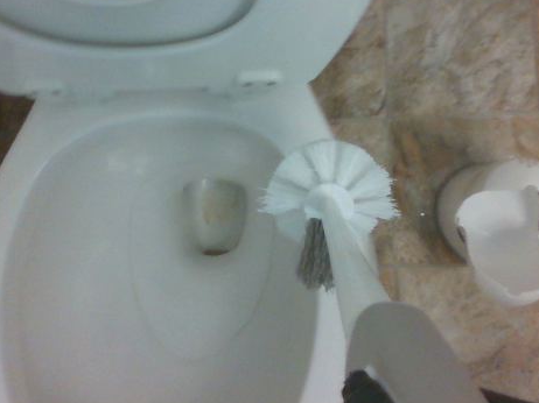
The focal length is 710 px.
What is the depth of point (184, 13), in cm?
49.7
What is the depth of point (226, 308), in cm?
75.8
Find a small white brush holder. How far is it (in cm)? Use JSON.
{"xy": [497, 206], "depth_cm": 84.8}
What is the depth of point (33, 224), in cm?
64.4
